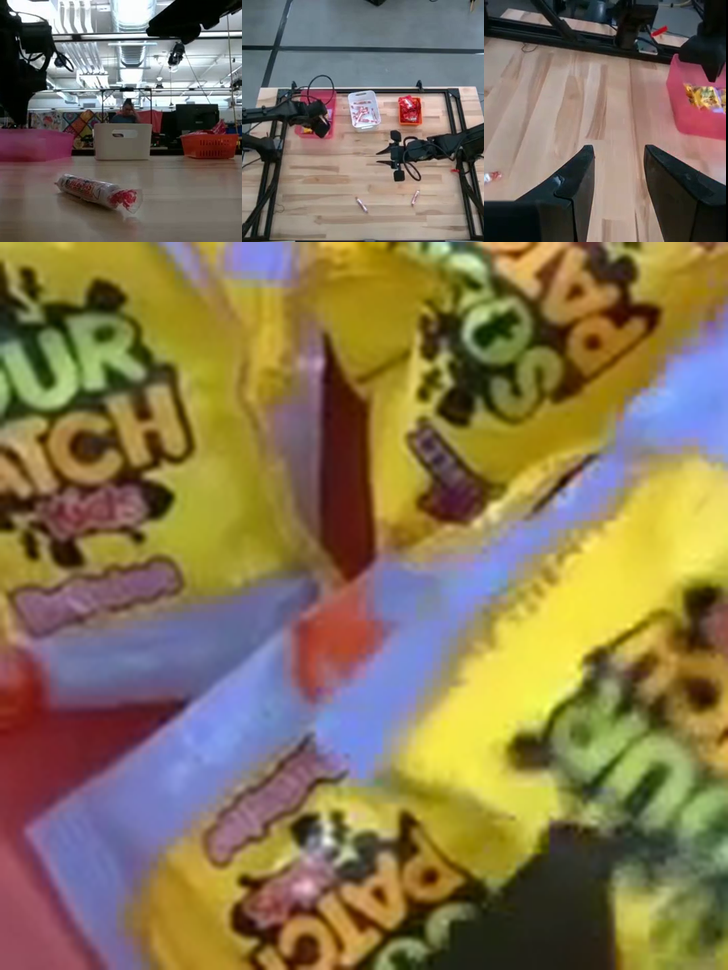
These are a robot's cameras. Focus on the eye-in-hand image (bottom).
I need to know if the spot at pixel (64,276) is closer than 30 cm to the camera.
yes

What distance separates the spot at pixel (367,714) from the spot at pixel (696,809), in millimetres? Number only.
42

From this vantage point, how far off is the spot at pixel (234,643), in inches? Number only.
7.4

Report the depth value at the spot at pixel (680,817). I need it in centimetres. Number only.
14.4

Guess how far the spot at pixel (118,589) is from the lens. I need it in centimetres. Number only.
18.9

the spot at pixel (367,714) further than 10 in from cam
no

